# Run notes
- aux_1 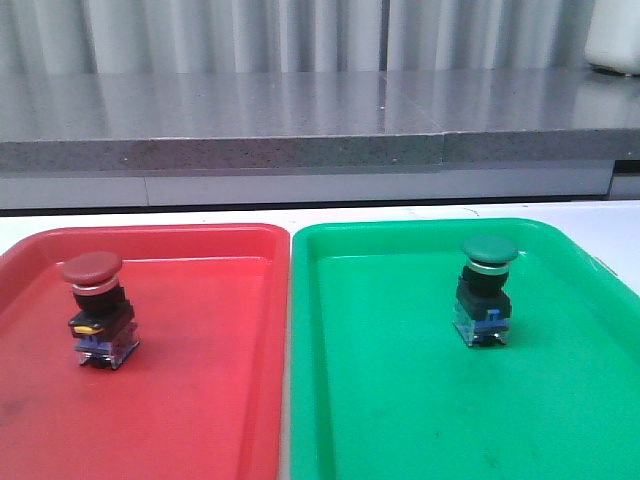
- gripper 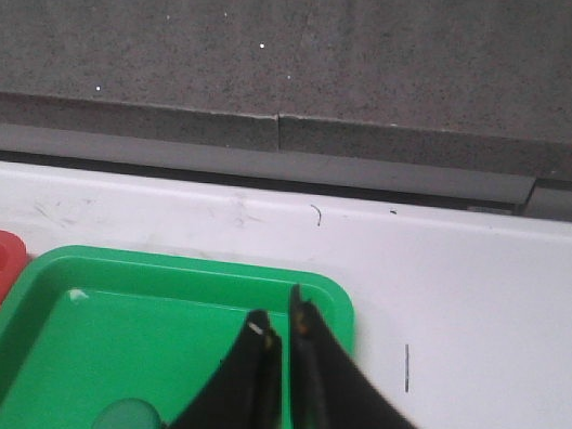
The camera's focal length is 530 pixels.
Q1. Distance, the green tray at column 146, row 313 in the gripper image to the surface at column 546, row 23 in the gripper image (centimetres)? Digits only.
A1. 48.6

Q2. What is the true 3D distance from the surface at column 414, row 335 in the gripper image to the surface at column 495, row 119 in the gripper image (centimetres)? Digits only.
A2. 18.9

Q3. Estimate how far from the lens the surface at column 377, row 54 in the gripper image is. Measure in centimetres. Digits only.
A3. 51.6

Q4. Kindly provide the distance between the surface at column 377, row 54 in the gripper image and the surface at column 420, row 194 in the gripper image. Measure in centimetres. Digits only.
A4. 14.1

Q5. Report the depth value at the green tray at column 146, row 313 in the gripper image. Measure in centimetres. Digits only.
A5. 42.5

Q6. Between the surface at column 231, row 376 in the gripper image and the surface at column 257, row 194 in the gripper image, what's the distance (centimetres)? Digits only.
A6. 44.0

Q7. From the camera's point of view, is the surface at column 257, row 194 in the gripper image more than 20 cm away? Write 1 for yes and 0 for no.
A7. 1

